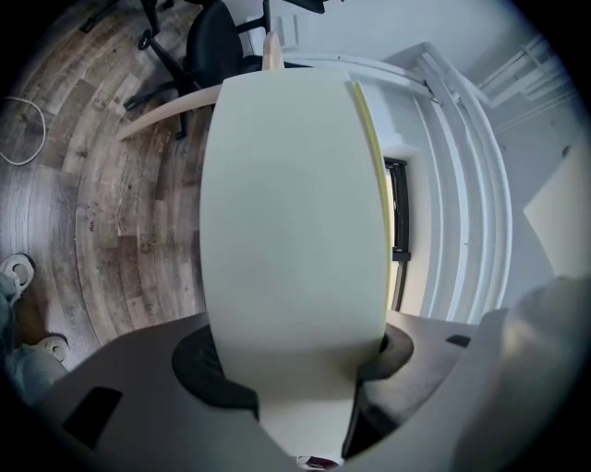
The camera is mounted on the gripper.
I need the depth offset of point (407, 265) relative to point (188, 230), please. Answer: I'd say 20.4 cm.
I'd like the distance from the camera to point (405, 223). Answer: 106.8 cm from the camera.
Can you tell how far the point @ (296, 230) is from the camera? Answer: About 5.9 cm.
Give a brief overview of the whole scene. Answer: A wide-angle view looks down on a pale, flat surface held between the dark jaws of a gripper or lying just beyond them. Around it are a plank-patterned floor, a black office chair and white walls with ledges or trim. At the left edge, part of a person's legs and light-coloured shoes can be seen.
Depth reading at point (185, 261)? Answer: It's about 84.0 cm away.
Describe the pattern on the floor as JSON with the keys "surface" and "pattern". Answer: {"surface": "floor", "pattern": "wood-look planks in mixed brown and grey tones"}
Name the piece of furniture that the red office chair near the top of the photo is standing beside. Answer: The office chair is black, not red; it's beside a pale-topped table.
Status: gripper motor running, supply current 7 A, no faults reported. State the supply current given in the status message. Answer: 7 A
